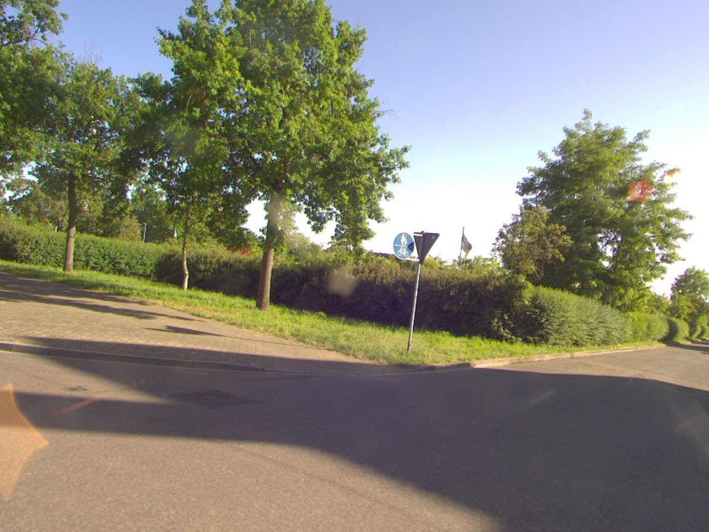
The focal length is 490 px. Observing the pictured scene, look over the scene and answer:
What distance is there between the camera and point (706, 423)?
26.1 ft

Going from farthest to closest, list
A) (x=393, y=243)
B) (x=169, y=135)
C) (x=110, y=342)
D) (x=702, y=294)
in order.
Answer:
1. (x=702, y=294)
2. (x=169, y=135)
3. (x=393, y=243)
4. (x=110, y=342)

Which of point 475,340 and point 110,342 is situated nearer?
point 110,342

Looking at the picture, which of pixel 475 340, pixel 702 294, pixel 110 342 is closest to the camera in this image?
pixel 110 342

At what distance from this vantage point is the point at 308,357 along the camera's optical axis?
10.1 meters

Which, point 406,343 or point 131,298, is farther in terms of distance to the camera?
point 131,298

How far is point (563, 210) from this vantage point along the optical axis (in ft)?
87.8

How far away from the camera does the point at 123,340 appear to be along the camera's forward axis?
9.13 m

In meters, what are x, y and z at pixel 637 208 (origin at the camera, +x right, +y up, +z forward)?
(14.59, 2.86, 24.26)

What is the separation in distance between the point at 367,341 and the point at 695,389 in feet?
29.1

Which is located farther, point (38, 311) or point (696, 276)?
point (696, 276)

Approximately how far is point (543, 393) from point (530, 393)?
378 millimetres

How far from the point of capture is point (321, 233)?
44.8 feet

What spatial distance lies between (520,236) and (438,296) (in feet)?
12.5

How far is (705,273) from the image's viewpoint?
62105mm

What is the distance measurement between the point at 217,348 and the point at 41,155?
50.2ft

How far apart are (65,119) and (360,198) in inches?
632

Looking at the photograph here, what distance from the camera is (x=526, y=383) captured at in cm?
1003

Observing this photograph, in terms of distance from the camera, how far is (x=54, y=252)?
3153 centimetres

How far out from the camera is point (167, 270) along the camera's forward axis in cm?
3187

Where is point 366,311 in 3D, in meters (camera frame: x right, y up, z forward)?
(0.52, -1.85, 20.72)

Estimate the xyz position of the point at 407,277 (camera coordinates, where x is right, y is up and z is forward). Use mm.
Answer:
(2338, -493, 21570)

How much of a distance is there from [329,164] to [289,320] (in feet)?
15.2
